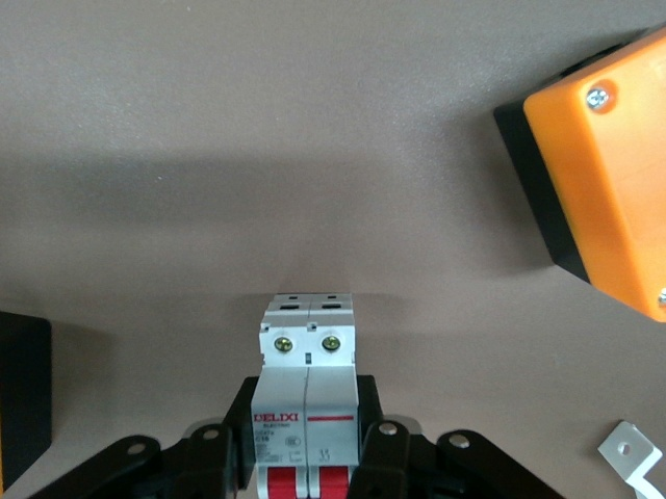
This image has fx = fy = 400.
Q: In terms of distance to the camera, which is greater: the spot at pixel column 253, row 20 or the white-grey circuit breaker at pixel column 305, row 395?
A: spot at pixel column 253, row 20
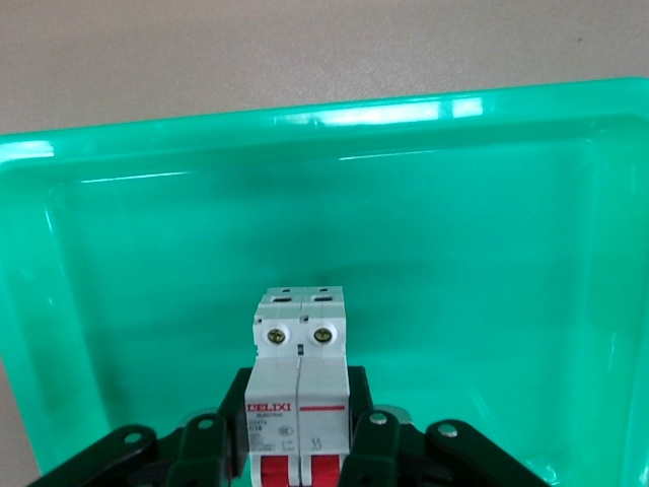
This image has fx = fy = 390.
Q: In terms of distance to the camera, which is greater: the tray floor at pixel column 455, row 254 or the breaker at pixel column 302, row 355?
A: tray floor
